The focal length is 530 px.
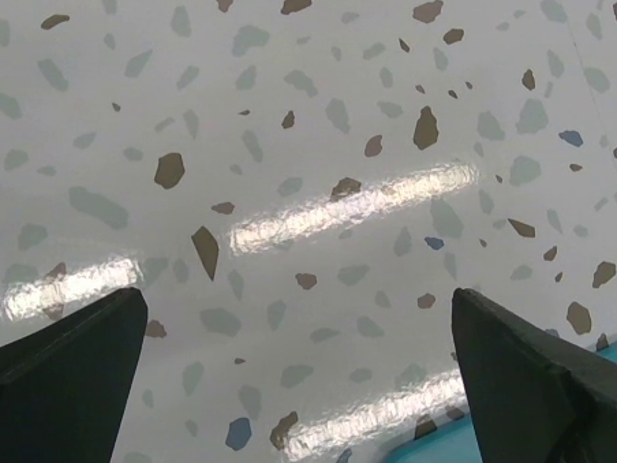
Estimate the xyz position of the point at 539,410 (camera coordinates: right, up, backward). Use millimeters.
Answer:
(39, -30, -89)

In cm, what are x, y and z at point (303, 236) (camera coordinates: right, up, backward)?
(-0.2, -0.3, -27.8)

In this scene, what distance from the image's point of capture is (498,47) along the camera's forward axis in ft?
1.002

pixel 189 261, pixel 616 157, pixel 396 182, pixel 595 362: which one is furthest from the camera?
pixel 616 157

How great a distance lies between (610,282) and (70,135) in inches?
12.04

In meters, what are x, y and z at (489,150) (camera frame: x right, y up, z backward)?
(0.103, 0.046, -0.298)

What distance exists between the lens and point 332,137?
11.21 inches

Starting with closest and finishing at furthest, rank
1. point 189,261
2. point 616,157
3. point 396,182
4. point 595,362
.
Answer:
point 595,362, point 189,261, point 396,182, point 616,157

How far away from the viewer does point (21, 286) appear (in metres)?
0.255

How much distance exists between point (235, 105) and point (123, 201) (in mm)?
75

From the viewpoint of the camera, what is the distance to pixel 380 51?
0.294 meters

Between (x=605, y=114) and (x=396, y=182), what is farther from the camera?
(x=605, y=114)

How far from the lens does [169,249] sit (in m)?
0.267

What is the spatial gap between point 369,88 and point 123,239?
152 millimetres

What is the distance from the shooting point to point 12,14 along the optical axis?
26.5 centimetres

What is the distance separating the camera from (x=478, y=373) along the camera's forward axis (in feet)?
0.405

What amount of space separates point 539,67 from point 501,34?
3.0 cm

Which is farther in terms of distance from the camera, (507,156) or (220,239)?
(507,156)

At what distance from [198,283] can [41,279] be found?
7.3 cm

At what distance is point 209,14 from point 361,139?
0.105 m

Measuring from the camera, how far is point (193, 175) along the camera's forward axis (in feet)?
0.891

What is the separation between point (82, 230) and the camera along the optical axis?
10.28 inches

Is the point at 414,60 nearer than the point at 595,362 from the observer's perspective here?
No
